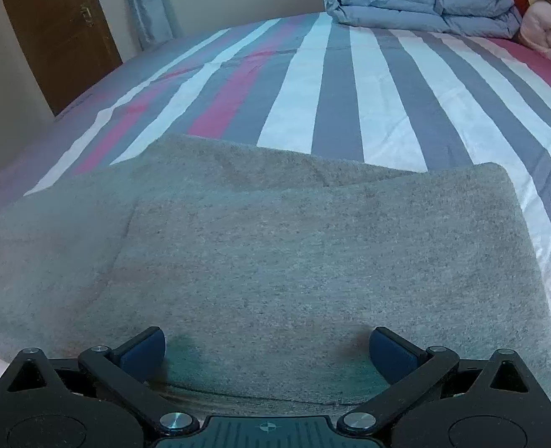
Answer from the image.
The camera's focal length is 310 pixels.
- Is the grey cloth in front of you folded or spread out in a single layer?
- Folded, at least partly
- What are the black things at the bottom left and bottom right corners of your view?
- They are the two black fingers of my gripper.
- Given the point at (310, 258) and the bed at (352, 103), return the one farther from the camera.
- The bed.
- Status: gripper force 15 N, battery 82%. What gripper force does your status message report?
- 15 N
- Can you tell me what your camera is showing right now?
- My gripper is in front of a grey piece of cloth lying on a bed with a striped sheet.
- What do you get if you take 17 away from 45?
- 28
